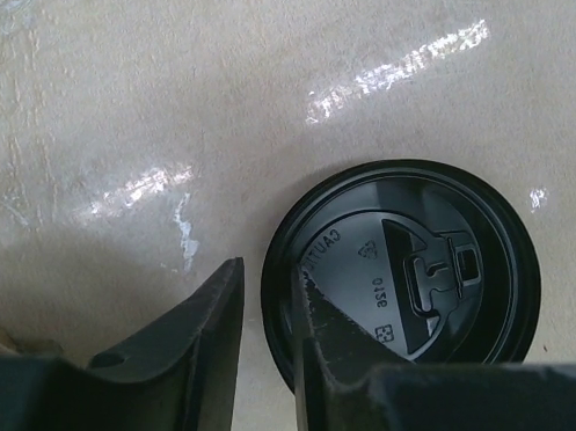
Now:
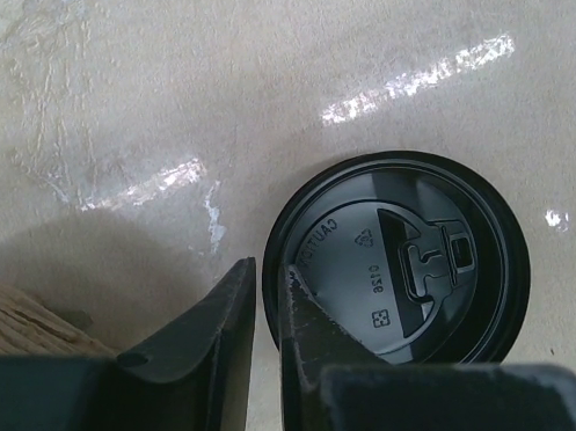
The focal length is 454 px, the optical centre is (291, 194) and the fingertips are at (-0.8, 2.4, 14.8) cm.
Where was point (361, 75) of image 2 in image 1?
[332, 74]
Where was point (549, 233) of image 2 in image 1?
[537, 227]
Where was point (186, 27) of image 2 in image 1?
[142, 31]
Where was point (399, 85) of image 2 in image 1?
[372, 81]
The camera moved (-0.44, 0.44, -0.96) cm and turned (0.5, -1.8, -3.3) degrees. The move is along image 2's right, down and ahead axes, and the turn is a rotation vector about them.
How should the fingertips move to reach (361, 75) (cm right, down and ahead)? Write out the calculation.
Match in image 1: (332, 74)
Lens distortion: small
Corrected for the turn = (332, 74) rotated by (-0.5, 1.8, 3.3) degrees = (353, 81)
Parallax in x = 353 - 361 = -8 px, too small to triangulate
Estimated depth ~ 17.5 cm
Right of the camera = (x - centre x) * depth / focal length = (361 - 291) * 17.5 / 454 = 2.7 cm
Down from the camera = (y - centre y) * depth / focal length = (75 - 194) * 17.5 / 454 = -4.6 cm
From the fingertips = (right, down, depth) - fingertips = (2.7, -4.6, 17.5) - (-0.8, 2.4, 14.8) = (3.5, -7.0, 2.7) cm
Between the fingers? no
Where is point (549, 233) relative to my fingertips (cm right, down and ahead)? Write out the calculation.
Match in image 1: (537, 227)
Lens distortion: small
Corrected for the turn = (537, 227) rotated by (-0.5, 1.8, 3.3) degrees = (553, 246)
Parallax in y = 246 - 233 = 13 px
Pixels from centre = 246 - 194 = 52 px
Depth = (focal length * move down - pixels from centre * move ahead) / parallax = (454 * 0.44 - 52 * (-0.96)) / 13 = (199.76 - (-49.92)) / 13 = 249.68 / 13 = 19.2 cm
Right of the camera ~ 11.1 cm
Down from the camera ~ 1.7 cm
From the fingertips = (right, down, depth) - fingertips = (11.1, 1.7, 19.2) - (-0.8, 2.4, 14.8) = (11.9, -0.7, 4.4) cm
Between the fingers? no
